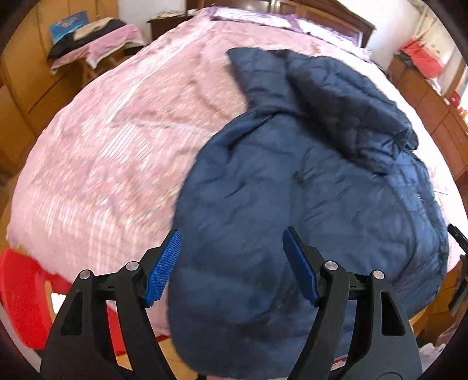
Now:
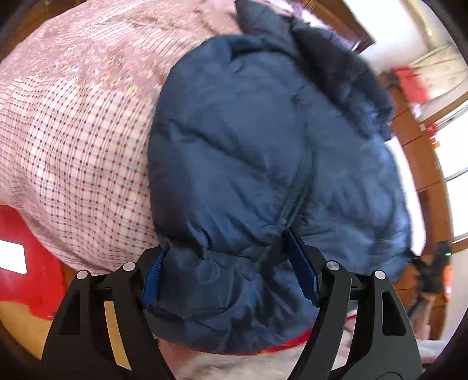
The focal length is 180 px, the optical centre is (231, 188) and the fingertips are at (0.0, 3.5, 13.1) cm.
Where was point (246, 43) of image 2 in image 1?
[238, 131]
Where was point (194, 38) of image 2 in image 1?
[194, 133]
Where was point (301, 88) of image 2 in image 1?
[306, 154]
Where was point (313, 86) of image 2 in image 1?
[320, 143]
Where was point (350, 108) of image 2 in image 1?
[361, 154]
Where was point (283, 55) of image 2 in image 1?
[283, 117]
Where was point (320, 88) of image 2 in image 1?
[327, 143]
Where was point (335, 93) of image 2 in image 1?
[343, 144]
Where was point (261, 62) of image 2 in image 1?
[258, 143]
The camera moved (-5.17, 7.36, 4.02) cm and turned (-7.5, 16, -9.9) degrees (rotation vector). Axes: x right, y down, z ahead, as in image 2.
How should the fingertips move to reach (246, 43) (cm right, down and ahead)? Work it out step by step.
Same point in image 1: (238, 131)
Lens distortion: too large to triangulate
Depth by eye: about 17.2 cm
Right of the camera: about 1.8 cm
Down from the camera: about -18.4 cm
From the fingertips = (right, down, depth) - fingertips = (1.8, -18.4, 17.2) - (0.0, 3.5, 13.1) = (1.8, -21.9, 4.1) cm
Between the fingers? no
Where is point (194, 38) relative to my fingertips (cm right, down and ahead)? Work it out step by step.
Same point in image 1: (194, 133)
Lens distortion: too large to triangulate
Depth by eye: about 16.5 cm
Right of the camera: about -4.7 cm
Down from the camera: about -19.0 cm
From the fingertips = (right, down, depth) - fingertips = (-4.7, -19.0, 16.5) - (0.0, 3.5, 13.1) = (-4.7, -22.5, 3.4) cm
Between the fingers? no
